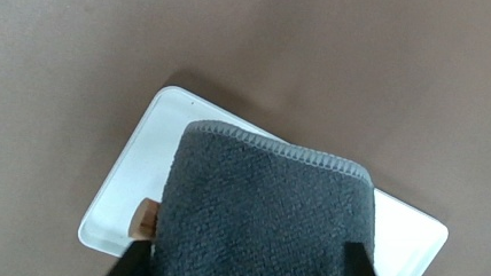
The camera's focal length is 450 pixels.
Up or down in my own frame, to aim at the cloth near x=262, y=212?
Answer: Up
How far is the white tray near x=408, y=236 from where the fingertips are?
Answer: 19.7 cm
how far left-right is the cloth relative to the hand
Answer: Right 0.5 cm
